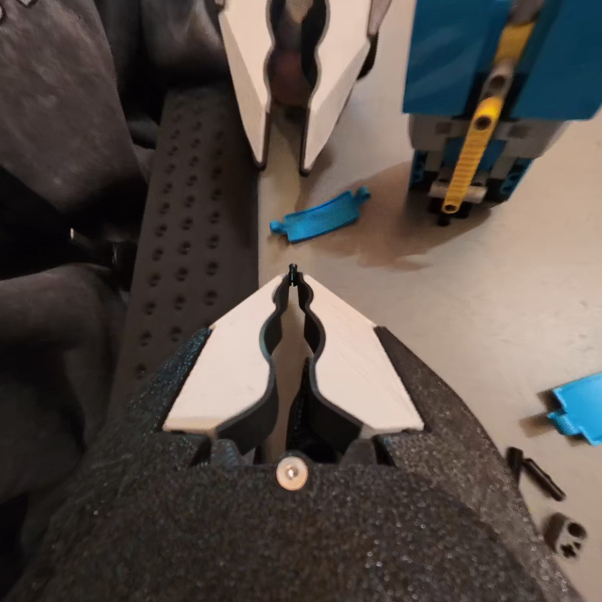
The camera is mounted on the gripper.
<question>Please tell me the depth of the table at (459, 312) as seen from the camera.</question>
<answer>~15.1 centimeters</answer>
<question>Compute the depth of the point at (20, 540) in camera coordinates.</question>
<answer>~15.8 centimeters</answer>
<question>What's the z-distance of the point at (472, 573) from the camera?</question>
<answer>~4.0 centimeters</answer>
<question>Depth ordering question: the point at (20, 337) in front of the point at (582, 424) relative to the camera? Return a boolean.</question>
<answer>false</answer>
